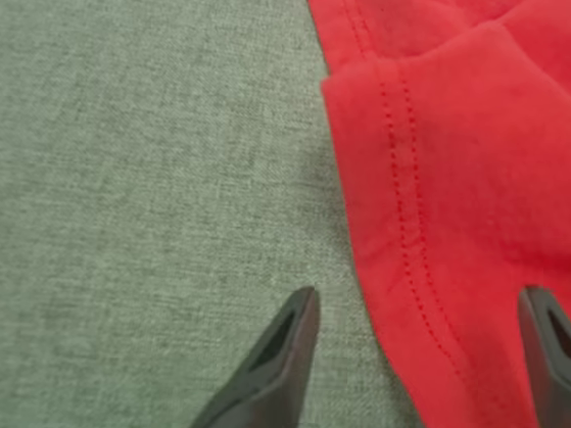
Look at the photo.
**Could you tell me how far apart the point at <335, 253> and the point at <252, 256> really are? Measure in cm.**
About 1.9 cm apart.

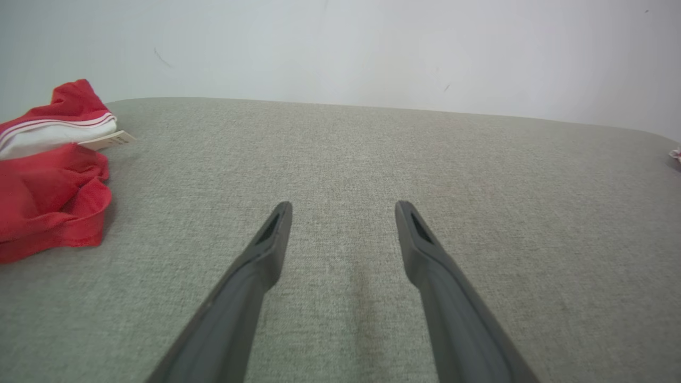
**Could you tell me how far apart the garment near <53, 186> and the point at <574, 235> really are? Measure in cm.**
About 35.6 cm apart.

